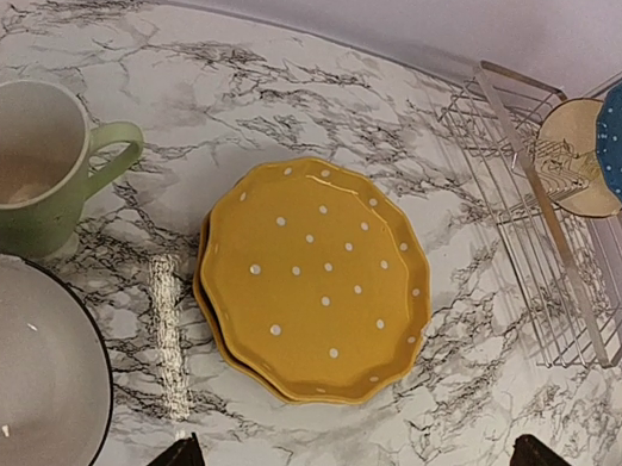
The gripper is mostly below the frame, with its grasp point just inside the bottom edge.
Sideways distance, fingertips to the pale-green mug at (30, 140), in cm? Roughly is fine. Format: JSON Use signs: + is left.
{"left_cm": 20}

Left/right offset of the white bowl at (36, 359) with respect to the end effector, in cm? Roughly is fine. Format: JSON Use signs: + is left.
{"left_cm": 20}

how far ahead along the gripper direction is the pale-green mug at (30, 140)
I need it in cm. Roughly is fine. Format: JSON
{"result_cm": 14}

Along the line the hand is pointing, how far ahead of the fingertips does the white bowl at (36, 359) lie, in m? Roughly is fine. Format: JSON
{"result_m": 0.09}

